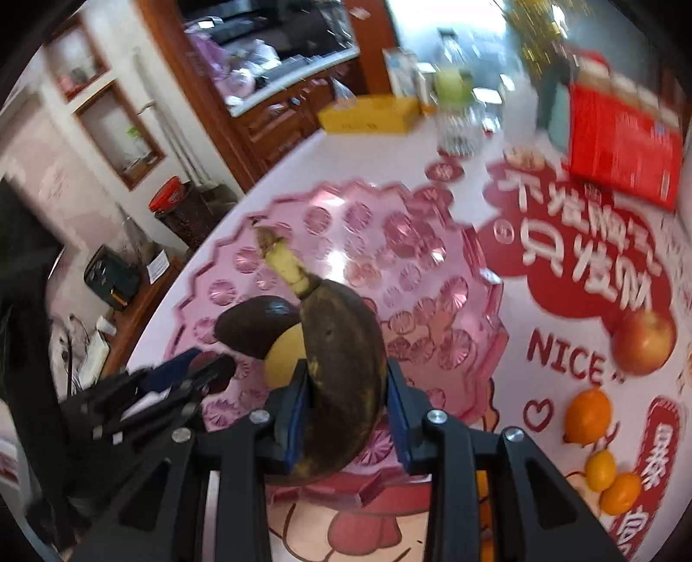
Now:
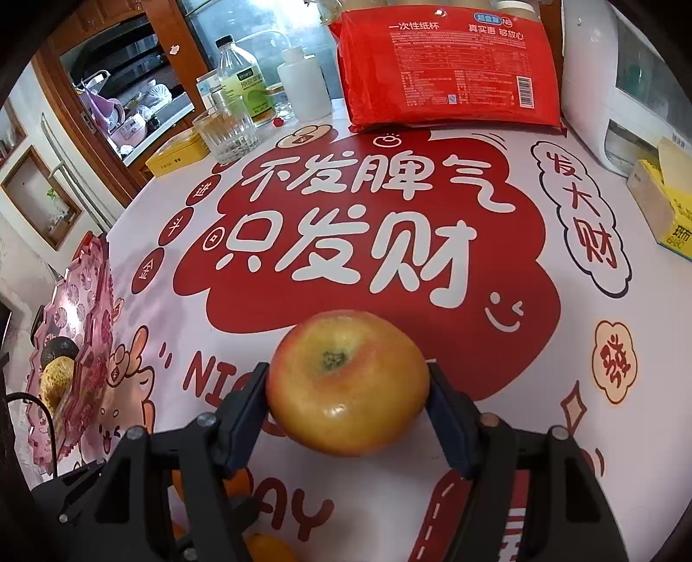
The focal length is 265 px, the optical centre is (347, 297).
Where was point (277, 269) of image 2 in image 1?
[574, 278]
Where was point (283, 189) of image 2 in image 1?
[545, 209]
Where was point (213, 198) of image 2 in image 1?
[471, 188]
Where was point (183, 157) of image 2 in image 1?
[381, 125]
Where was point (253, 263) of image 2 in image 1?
[556, 267]
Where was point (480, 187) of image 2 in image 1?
[647, 252]
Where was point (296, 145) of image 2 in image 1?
[525, 165]
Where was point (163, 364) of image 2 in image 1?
hidden
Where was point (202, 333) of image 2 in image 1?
[531, 313]
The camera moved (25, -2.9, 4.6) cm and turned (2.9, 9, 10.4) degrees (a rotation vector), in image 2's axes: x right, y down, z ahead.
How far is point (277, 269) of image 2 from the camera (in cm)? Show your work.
Same point in image 1: (574, 278)
Lens distortion: too large to triangulate
Depth ≈ 19.2 cm
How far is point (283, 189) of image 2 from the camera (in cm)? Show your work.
Same point in image 1: (545, 209)
Lens distortion: too large to triangulate
Depth ≈ 24.7 cm
